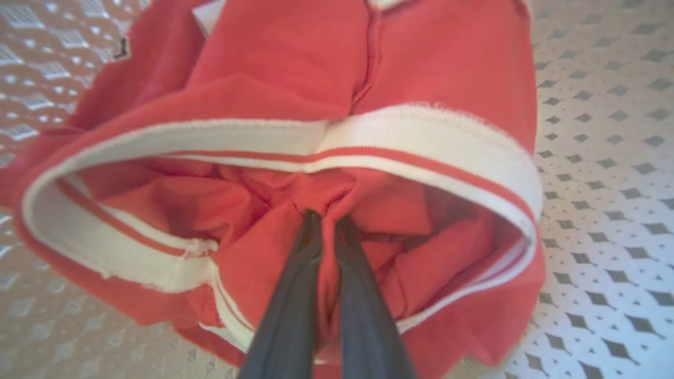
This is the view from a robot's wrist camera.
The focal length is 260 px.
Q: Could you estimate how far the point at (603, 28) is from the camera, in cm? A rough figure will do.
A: 17cm.
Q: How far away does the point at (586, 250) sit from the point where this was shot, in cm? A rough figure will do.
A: 12cm.
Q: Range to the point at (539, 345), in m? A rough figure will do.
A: 0.11m.
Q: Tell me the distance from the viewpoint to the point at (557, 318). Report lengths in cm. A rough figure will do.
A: 11cm.
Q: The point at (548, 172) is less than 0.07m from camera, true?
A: No.
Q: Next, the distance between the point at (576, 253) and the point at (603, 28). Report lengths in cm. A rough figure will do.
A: 17cm.
